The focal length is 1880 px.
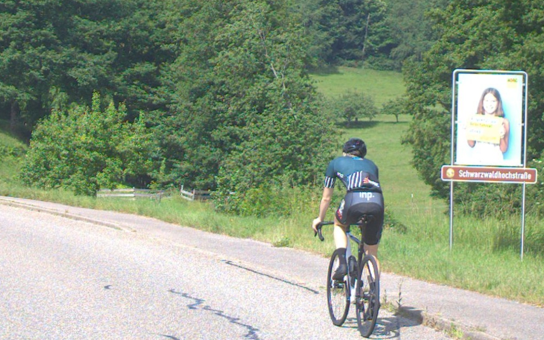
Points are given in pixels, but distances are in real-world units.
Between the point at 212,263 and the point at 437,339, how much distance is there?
9.59m

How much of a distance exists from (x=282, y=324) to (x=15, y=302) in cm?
343

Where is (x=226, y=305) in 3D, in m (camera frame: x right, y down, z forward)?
(-0.46, 1.36, 19.03)

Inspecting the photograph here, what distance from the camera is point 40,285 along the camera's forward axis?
70.6 feet

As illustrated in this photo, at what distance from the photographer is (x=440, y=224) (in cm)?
2894

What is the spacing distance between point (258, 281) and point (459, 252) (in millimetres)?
3463

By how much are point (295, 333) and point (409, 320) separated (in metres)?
1.61

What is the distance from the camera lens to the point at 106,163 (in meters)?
73.7

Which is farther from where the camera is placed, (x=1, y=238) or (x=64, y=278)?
(x=1, y=238)

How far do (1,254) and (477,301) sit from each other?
962 centimetres

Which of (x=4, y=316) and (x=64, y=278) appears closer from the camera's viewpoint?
(x=4, y=316)

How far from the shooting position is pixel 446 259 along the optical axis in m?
23.7

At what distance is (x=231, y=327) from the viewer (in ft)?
55.4

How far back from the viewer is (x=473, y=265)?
22222 millimetres

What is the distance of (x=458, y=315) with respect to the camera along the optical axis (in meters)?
17.4

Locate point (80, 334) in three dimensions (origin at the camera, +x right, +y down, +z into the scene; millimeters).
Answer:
(-1650, 1409, 16125)

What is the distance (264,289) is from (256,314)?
2.75 m

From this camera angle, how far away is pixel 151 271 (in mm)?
23488

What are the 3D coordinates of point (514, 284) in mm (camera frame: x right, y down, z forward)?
(2612, 1229, 20288)

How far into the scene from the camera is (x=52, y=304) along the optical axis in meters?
19.1

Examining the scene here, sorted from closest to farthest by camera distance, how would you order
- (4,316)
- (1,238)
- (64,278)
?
1. (4,316)
2. (64,278)
3. (1,238)

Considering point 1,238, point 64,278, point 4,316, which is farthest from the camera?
point 1,238
